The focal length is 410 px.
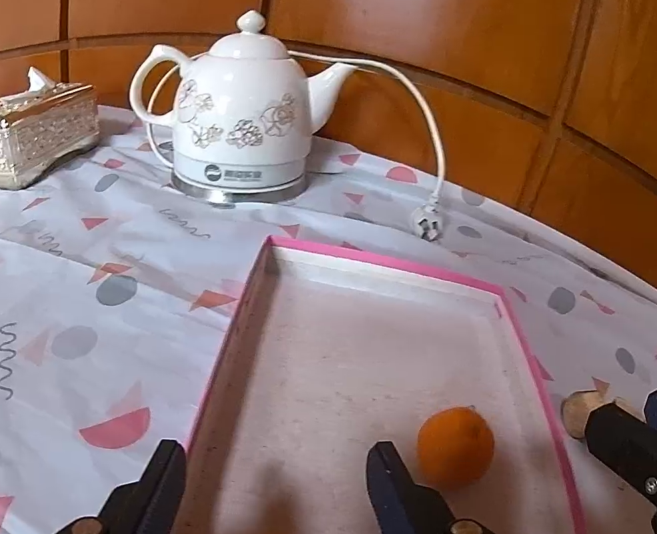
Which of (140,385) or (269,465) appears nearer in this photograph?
(269,465)

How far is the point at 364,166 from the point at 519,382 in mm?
321

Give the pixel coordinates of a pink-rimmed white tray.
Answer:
[524, 335]

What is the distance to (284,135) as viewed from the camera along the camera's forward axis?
378 millimetres

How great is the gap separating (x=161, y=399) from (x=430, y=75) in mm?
458

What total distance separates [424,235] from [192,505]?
33.8 cm

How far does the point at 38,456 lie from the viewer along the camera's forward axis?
5.58 inches

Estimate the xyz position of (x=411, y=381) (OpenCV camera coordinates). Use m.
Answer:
(0.051, 0.067, 0.235)

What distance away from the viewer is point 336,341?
251 mm

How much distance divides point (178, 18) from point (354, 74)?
0.869ft

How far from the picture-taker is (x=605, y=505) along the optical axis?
185 mm

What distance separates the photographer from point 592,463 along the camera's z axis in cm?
21.2

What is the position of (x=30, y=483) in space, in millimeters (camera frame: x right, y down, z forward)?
(-134, 93, 129)

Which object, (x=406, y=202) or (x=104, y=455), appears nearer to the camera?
(x=104, y=455)

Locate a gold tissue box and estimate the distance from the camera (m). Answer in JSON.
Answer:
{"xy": [32, 136], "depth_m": 0.372}

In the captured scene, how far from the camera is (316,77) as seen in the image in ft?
1.293

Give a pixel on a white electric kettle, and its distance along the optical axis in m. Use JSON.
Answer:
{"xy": [241, 132], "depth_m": 0.358}

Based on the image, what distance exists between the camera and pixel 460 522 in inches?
2.85

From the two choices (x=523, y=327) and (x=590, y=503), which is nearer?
(x=590, y=503)

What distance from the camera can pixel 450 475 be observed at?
170 millimetres
